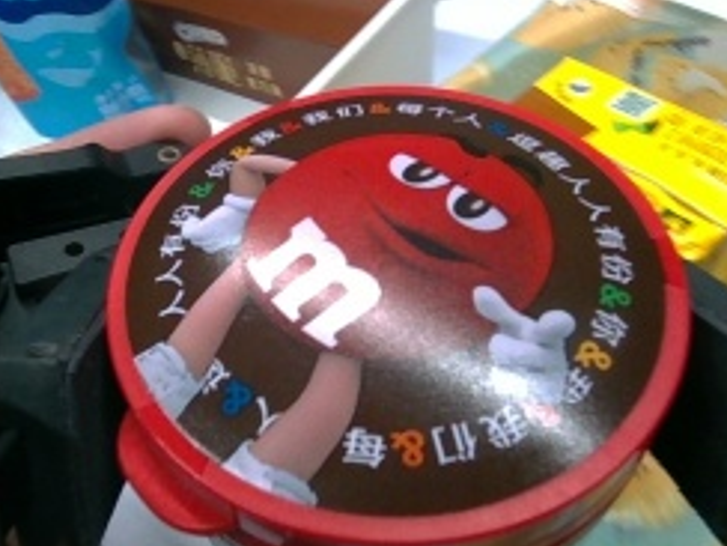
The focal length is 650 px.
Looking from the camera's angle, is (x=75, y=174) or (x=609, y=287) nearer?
(x=609, y=287)

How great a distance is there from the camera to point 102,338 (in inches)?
2.76

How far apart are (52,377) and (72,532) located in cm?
1.9

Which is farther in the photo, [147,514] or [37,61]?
[37,61]

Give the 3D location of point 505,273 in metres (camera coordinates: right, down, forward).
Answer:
(0.016, 0.000, 0.074)

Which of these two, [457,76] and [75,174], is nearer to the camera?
[75,174]

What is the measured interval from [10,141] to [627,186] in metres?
0.393

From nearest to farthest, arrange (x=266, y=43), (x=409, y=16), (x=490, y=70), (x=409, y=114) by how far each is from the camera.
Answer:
1. (x=409, y=114)
2. (x=490, y=70)
3. (x=409, y=16)
4. (x=266, y=43)

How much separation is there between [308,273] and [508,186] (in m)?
0.028

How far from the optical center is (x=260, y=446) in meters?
0.061

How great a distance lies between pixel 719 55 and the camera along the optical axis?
0.682 ft

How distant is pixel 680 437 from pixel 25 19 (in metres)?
0.329

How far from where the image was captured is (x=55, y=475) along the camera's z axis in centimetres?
6.7

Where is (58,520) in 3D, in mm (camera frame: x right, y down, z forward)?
(-33, 27, 69)

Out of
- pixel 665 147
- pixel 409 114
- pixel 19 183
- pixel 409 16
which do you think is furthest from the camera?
pixel 409 16

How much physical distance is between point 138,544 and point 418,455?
7.80 inches

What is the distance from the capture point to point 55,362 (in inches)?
2.49

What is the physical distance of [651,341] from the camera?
0.069m

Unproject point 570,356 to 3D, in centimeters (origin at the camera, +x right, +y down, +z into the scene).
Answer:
(2.1, 0.8, 6.8)

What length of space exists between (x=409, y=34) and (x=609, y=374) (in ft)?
0.809

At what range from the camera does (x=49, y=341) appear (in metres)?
0.067

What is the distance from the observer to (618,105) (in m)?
0.165

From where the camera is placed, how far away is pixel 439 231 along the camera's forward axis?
0.077 metres
